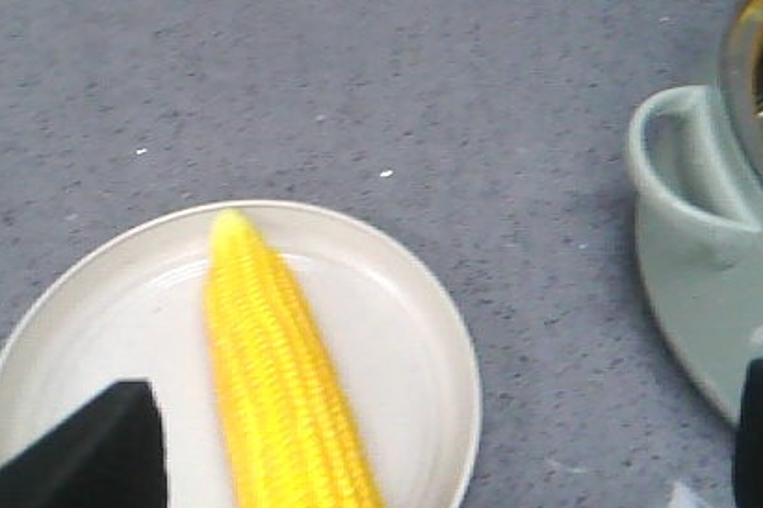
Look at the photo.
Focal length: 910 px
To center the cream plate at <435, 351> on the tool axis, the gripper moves 0.2 cm to the left and 13.6 cm down.
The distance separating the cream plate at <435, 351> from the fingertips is 28.0 cm.
